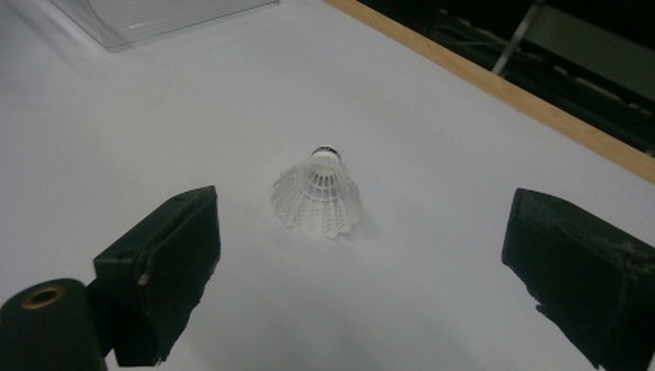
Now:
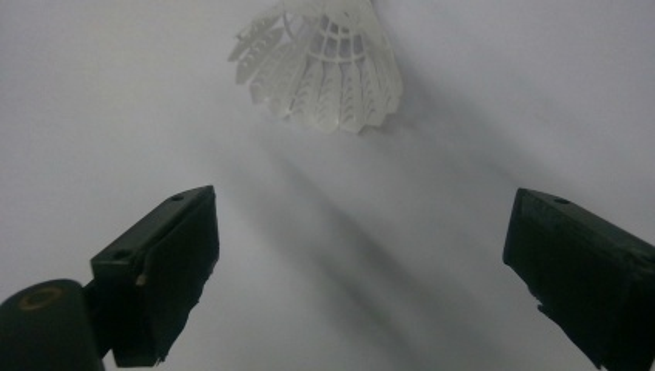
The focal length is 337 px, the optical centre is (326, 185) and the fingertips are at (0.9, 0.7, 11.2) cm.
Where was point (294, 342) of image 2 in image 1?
out of view
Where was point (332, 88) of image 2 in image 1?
[318, 214]
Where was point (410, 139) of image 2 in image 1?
[365, 245]
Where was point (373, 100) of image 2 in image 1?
[343, 219]
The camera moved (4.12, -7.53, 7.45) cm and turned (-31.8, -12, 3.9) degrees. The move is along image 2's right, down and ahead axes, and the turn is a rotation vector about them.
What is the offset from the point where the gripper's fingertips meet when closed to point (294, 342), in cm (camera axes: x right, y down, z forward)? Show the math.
Match in image 1: out of view, so can't triangulate
Depth ≈ 14.6 cm
Right of the camera = (x - centre x) · depth / focal length = (294 - 326) · 14.6 / 337 = -1.4 cm
Down from the camera = (y - centre y) · depth / focal length = (342 - 185) · 14.6 / 337 = 6.8 cm
Offset = (right, down, depth) - fingertips = (-1.4, 6.8, 14.6) - (0.9, 0.7, 11.2) = (-2.3, 6.1, 3.4) cm
Would closing now pinch that exact spot? no
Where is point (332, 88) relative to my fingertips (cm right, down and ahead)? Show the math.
Match in image 1: (318, 214)
Lens distortion: small
Without the rotation = (318, 214) rotated by (31.8, 12, -3.9) degrees = (390, 10)
Disparity in y = 10 - 88 = -78 px
Pixels from centre = 10 - 185 = -175 px
Depth = (focal length · move down - pixels from centre · move ahead) / disparity = (337 · (-7.53) - (-175) · 7.45) / (-78) = (-2537.61 - (-1303.75)) / (-78) = -1233.86 / (-78) = 15.8 cm
Right of the camera = (x - centre x) · depth / focal length = (332 - 326) · 15.8 / 337 = 0.3 cm
Down from the camera = (y - centre y) · depth / focal length = (88 - 185) · 15.8 / 337 = -4.5 cm
Offset = (right, down, depth) - fingertips = (0.3, -4.5, 15.8) - (0.9, 0.7, 11.2) = (-0.6, -5.2, 4.6) cm
Would closing now pinch that exact spot? no
